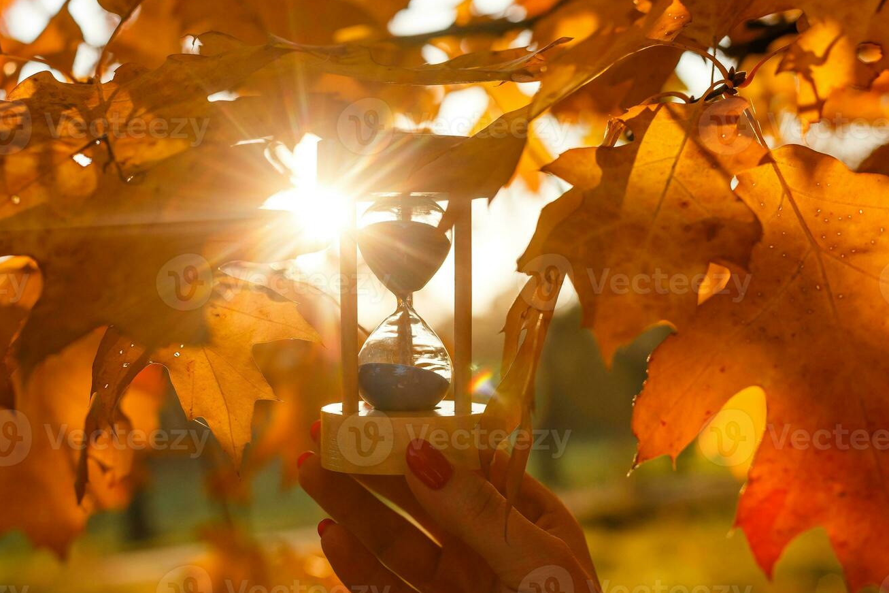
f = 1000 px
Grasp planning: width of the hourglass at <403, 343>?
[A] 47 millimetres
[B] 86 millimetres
A
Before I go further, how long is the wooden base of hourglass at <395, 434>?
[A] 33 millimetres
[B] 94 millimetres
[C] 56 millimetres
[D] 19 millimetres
C
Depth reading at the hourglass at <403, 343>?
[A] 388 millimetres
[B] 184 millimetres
A
